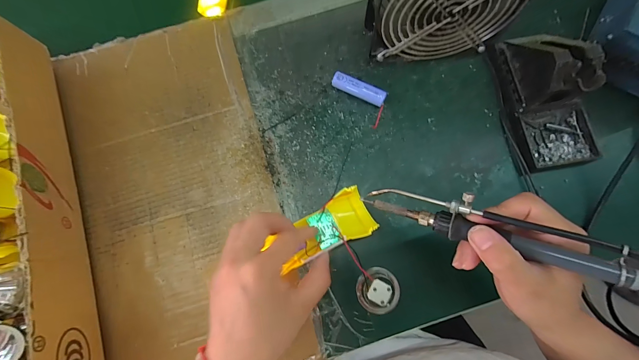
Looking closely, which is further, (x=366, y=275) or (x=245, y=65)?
(x=245, y=65)

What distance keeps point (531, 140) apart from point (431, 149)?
0.109 meters

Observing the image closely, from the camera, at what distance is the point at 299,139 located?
0.340 m

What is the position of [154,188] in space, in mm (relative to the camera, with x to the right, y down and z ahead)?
(-185, 10, 325)

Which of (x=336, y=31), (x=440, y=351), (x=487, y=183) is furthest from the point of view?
(x=336, y=31)

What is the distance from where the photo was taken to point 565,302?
0.666 ft

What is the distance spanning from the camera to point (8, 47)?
0.275 m

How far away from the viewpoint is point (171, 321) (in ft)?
0.977

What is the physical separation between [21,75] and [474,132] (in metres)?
0.474

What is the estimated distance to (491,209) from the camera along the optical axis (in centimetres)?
21.8

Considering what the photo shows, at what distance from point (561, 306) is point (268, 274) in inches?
8.11

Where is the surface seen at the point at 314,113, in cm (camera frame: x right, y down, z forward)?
(-0.6, -7.9, 34.5)

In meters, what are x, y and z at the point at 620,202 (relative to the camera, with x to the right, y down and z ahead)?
(0.368, 0.027, 0.355)

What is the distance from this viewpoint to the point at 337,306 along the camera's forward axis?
0.302 meters

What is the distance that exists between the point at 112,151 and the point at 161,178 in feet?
0.225

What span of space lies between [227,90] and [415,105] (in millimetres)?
224

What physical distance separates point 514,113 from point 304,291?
297 millimetres

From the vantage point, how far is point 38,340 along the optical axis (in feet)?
0.703

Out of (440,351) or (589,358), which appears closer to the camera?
(589,358)

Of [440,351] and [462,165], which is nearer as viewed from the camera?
[440,351]

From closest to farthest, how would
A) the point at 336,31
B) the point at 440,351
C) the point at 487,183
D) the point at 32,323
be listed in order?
the point at 32,323 < the point at 440,351 < the point at 487,183 < the point at 336,31

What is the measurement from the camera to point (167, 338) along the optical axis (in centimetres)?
29.5

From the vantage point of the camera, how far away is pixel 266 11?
1.197ft
